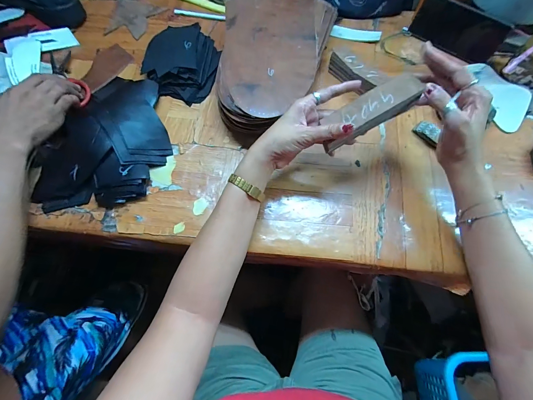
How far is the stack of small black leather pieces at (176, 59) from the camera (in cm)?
51.4
